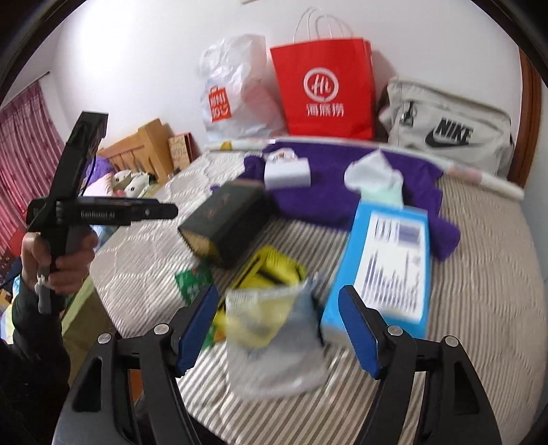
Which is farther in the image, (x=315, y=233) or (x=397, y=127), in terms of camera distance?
(x=397, y=127)

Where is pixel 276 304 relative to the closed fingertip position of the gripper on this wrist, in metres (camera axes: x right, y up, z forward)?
(-0.003, -0.027, 0.050)

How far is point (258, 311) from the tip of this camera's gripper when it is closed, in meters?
0.058

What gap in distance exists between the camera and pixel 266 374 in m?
0.161

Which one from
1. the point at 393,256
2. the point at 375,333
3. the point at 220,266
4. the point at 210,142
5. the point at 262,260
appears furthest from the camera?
the point at 210,142

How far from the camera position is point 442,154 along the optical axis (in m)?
0.325

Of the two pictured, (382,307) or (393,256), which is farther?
(393,256)

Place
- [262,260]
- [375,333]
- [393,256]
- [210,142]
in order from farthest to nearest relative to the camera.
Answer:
[210,142] > [262,260] > [393,256] > [375,333]

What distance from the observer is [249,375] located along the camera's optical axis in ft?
0.523

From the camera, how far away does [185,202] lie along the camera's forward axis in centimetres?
43.6

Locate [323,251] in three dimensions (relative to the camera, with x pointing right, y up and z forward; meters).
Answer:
(0.059, -0.025, 0.274)

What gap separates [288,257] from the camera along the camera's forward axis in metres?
0.279

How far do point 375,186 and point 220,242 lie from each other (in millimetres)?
244

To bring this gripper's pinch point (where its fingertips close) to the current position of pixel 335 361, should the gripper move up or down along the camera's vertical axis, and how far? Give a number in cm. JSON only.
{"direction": "down", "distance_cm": 9.0}

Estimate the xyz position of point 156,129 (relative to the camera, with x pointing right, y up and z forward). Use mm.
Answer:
(-609, 515, 828)

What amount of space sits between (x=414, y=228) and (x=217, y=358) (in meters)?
0.255

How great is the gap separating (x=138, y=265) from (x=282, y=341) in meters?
0.308

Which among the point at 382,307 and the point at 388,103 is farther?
the point at 388,103

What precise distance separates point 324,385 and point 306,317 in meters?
0.074

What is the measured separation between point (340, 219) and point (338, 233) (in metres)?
0.024

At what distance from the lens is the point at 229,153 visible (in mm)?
581

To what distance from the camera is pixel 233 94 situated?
1.479ft

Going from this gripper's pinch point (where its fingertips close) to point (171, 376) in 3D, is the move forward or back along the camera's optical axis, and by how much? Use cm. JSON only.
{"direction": "back", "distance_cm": 7.8}

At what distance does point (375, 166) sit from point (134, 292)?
1.455 feet

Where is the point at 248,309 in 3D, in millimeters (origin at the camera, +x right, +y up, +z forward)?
(-26, -66, 173)

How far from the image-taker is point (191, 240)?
27.3cm

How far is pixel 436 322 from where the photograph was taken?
0.553 feet
